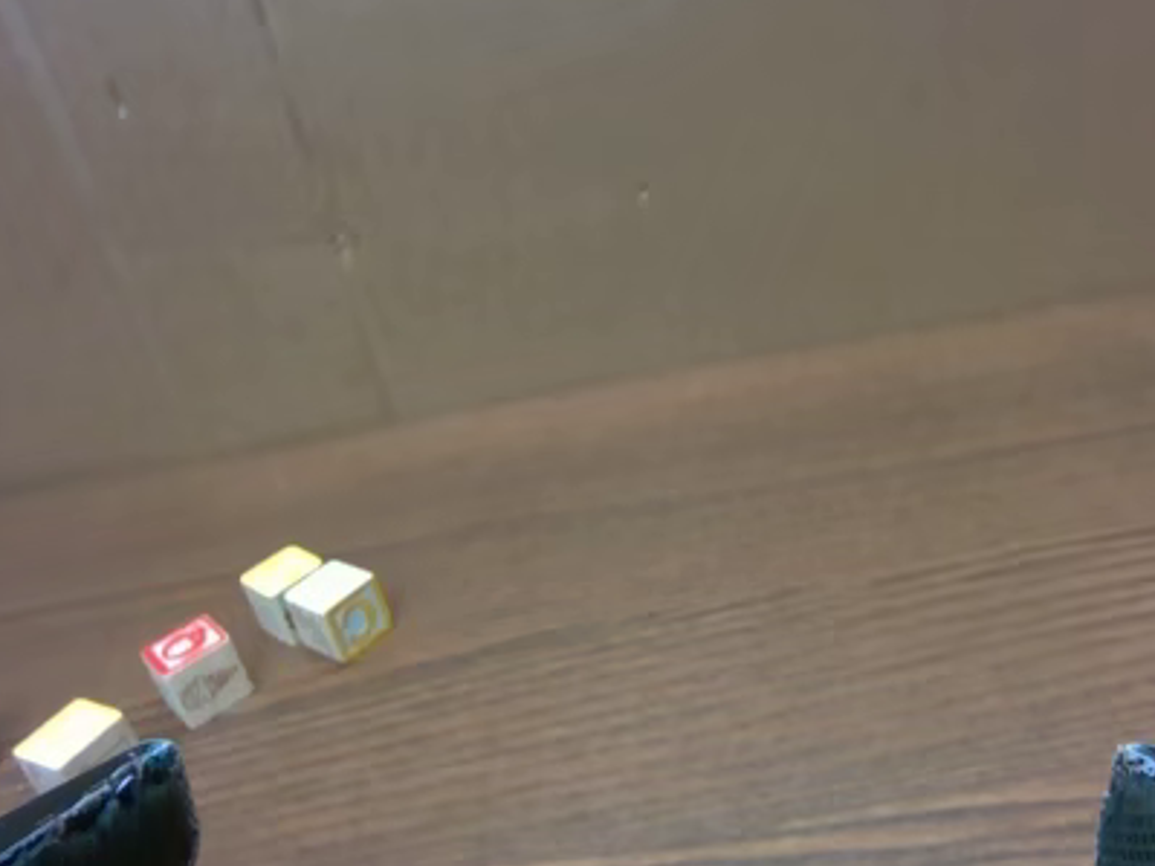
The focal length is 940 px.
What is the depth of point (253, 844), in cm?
33.4
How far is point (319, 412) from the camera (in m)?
0.640
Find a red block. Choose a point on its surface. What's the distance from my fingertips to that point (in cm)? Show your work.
Where the fingertips would meet: pixel (638, 796), depth ~ 9.5 cm
Red block: pixel (195, 664), depth ~ 38.8 cm
Ahead = object depth - fingertip depth = 38.8 - 9.5 = 29.3 cm
Right of the fingertips ~ -18.5 cm
Down from the fingertips ~ 5.4 cm
Total distance = sqrt(ahead**2 + right**2 + down**2) = sqrt(29.3**2 + (-18.5)**2 + 5.4**2) = 35.1 cm
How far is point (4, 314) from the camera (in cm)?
60.4
